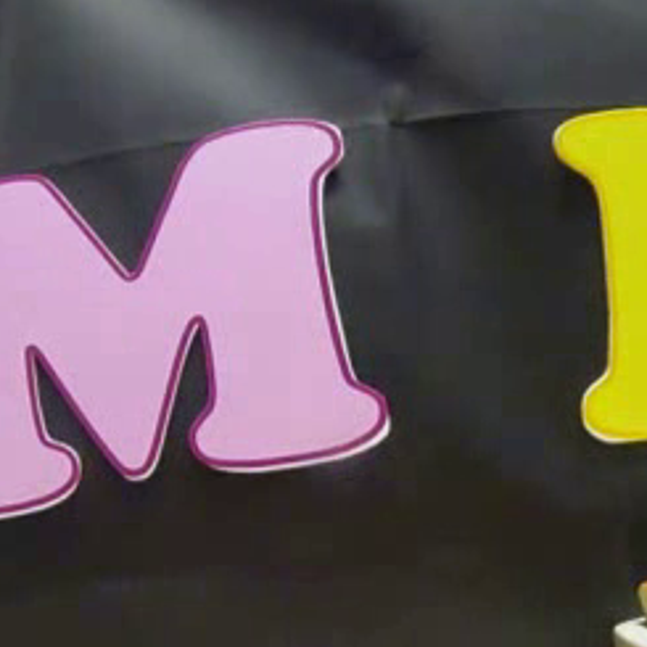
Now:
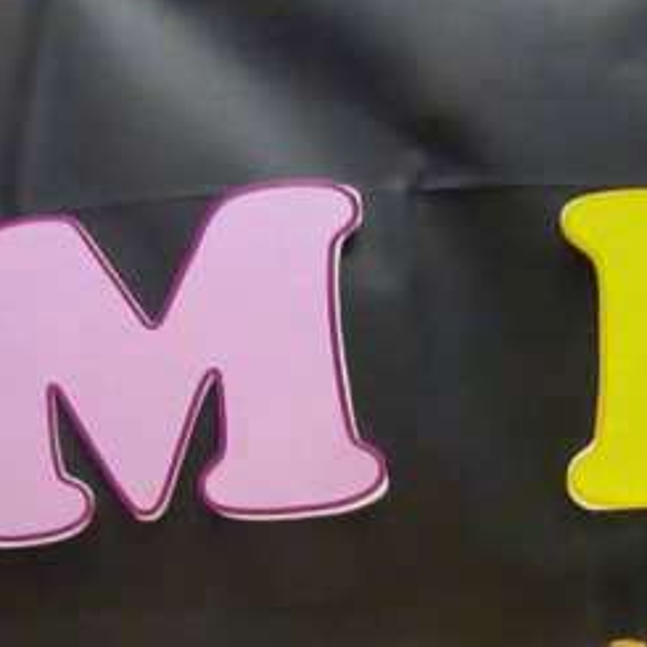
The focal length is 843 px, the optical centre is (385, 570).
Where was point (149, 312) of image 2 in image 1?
[126, 265]
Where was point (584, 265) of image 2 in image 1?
[582, 187]
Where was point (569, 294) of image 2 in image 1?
[568, 218]
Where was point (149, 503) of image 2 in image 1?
[138, 462]
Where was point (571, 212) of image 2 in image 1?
[564, 135]
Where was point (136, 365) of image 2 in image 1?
[116, 320]
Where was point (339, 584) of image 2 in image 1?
[346, 538]
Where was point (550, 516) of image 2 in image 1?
[567, 452]
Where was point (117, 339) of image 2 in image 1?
[96, 294]
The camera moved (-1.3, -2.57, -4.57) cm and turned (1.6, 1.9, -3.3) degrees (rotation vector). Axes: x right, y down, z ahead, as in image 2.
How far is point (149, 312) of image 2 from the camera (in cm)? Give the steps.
Same point in image 1: (126, 265)
Lens distortion: too large to triangulate
Depth ≈ 64.6 cm
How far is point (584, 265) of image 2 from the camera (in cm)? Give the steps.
Same point in image 1: (582, 187)
Lens distortion: too large to triangulate
Depth ≈ 64.7 cm
